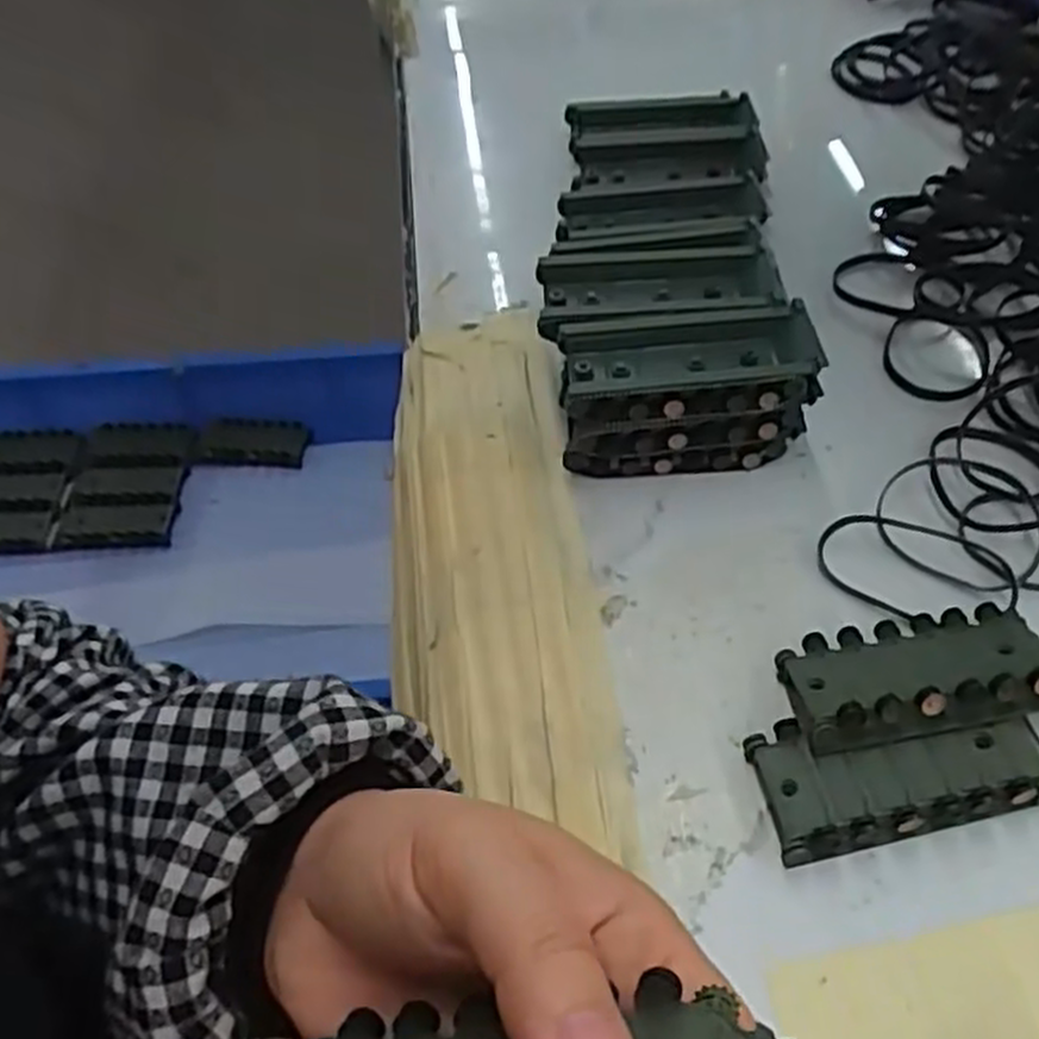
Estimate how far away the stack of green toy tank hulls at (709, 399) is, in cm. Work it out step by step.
Opposite edges: (561, 392), (826, 365)
Real span ≈ 10.9 cm
Span in the image = √((826 - 561)² + (392 - 365)²) = 266 px
Focal length ≈ 930 px
Depth = focal length · real span / span in the image = 930 · 10.9 / 266 = 38.1 cm
